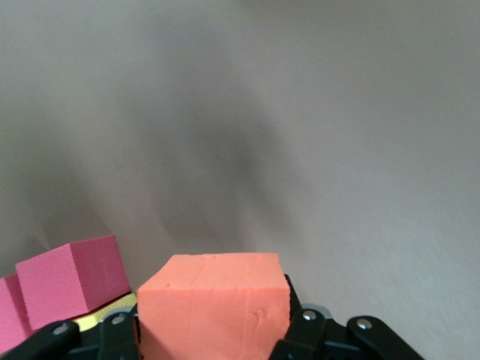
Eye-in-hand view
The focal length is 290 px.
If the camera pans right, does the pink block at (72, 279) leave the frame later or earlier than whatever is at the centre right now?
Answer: earlier
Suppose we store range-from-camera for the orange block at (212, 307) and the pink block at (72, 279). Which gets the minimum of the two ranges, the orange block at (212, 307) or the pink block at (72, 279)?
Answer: the orange block
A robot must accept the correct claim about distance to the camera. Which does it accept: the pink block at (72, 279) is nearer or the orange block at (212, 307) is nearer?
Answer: the orange block is nearer
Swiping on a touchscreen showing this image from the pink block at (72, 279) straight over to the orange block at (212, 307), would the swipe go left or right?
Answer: right
